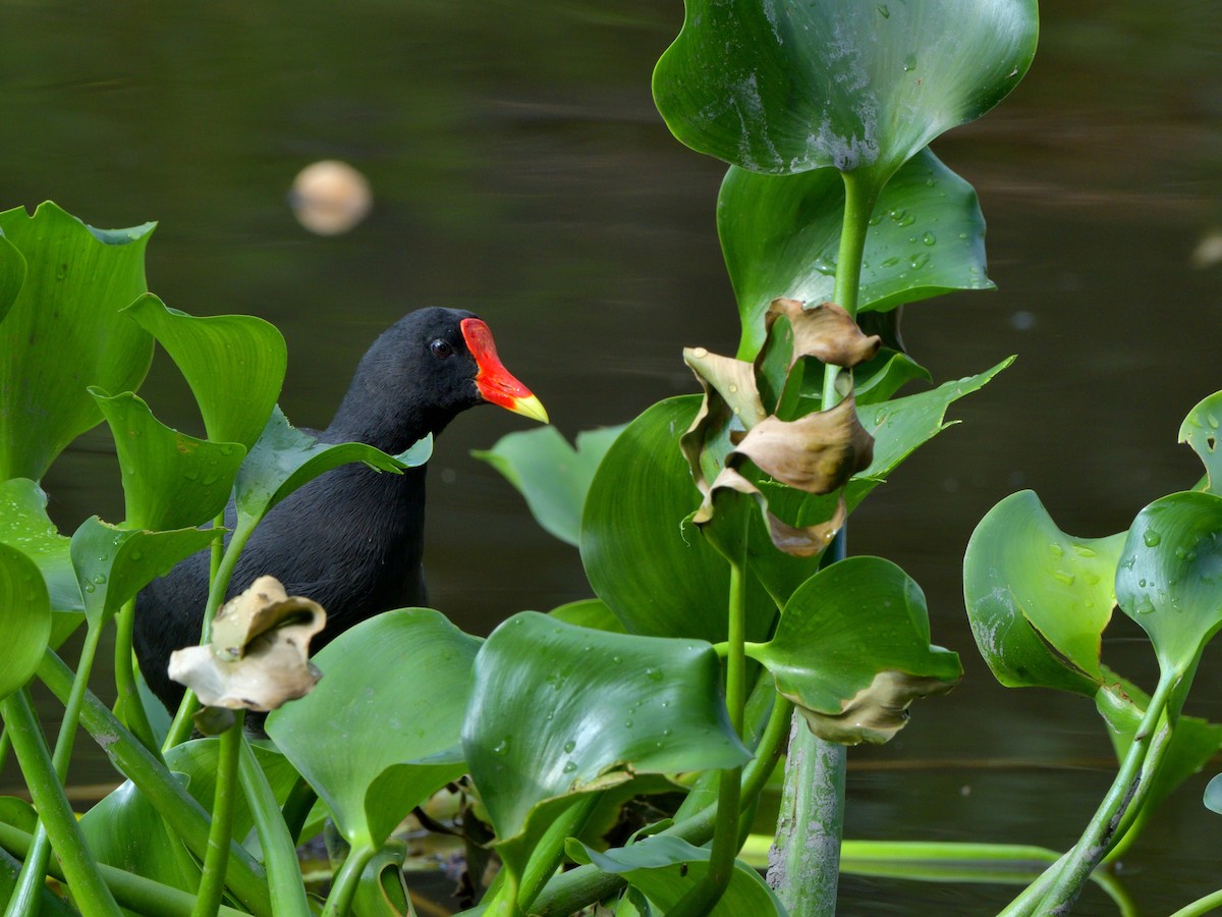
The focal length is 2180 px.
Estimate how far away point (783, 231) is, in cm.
56.3
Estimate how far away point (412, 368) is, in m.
0.786
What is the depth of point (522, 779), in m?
0.412
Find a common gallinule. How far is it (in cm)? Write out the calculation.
Position in the image: (350, 502)
Edges: (160, 697), (490, 334)
Size in pixels = √((490 - 160)² + (697 - 334)²) = 491 px
Actual size ≈ 16.0 cm
Distance = focal length · actual size / size in pixels = 2180 · 16.0 / 491 = 71.0 cm
